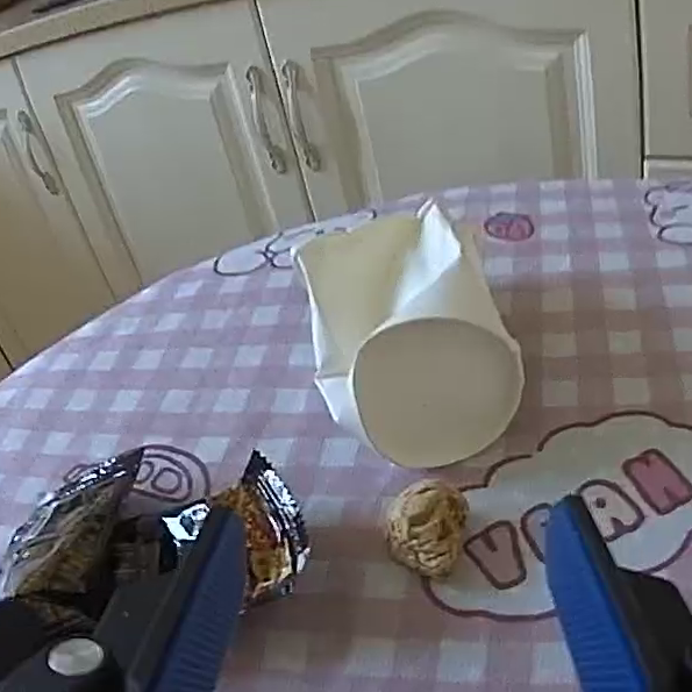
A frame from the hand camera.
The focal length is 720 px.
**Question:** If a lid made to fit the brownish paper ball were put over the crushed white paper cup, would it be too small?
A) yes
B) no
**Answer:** A)

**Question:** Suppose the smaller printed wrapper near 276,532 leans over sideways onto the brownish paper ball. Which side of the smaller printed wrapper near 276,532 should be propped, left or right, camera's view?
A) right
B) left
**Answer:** A)

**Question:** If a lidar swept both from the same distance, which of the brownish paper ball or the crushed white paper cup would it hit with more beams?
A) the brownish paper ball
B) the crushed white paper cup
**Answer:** B)

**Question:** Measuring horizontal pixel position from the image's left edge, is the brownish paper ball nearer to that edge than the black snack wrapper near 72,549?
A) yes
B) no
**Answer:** B)

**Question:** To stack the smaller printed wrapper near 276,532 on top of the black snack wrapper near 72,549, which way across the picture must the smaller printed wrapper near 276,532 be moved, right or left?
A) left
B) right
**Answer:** A)

